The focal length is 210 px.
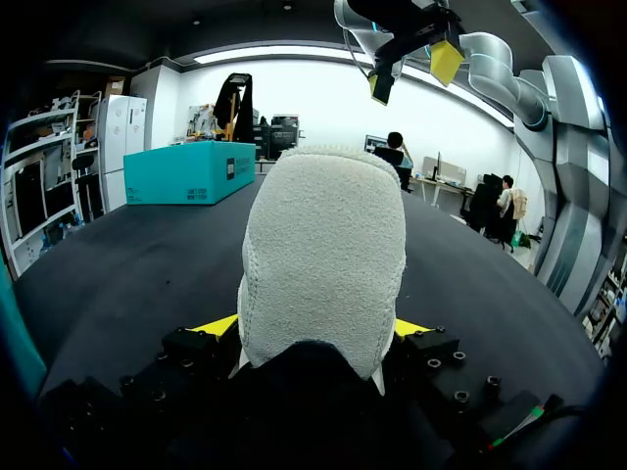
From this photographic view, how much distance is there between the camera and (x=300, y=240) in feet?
0.210

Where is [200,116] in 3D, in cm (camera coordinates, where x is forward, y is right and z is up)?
(259.5, -183.8, 204.2)

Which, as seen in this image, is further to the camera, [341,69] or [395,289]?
[341,69]

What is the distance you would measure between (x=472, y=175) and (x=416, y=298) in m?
4.261

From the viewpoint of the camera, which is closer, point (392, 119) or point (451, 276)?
point (451, 276)

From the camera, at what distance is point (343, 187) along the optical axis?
63 millimetres

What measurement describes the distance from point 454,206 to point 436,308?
12.310ft

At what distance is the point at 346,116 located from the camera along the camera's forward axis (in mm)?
2686

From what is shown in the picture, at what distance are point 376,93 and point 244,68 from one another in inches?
139.60

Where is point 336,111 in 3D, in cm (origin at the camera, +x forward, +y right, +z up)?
(266.0, 36.7, 193.3)

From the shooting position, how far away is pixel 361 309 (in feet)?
0.206

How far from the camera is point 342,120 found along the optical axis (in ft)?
8.920

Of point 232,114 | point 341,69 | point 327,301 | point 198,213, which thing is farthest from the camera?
point 341,69

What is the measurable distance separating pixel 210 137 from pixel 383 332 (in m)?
3.533

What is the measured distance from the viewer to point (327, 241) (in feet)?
0.208

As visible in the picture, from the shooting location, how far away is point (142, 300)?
136mm

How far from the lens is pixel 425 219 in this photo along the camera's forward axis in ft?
1.506

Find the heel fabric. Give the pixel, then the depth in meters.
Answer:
(323,255), 0.063 meters
